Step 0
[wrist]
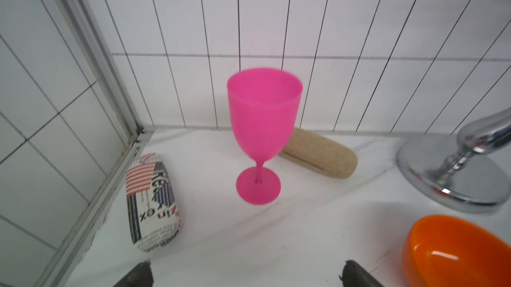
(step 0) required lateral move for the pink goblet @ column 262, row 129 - Right.
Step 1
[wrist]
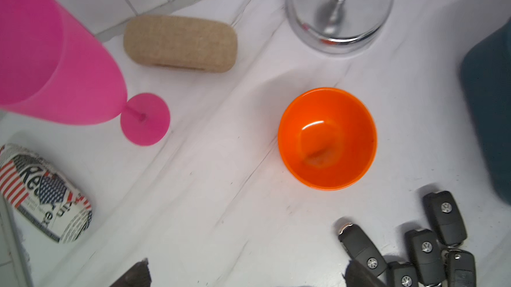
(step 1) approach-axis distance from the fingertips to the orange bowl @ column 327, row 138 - 183 millimeters.
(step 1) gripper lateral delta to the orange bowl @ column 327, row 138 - Right 116 millimeters.
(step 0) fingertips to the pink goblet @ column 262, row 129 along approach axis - 123 millimeters.
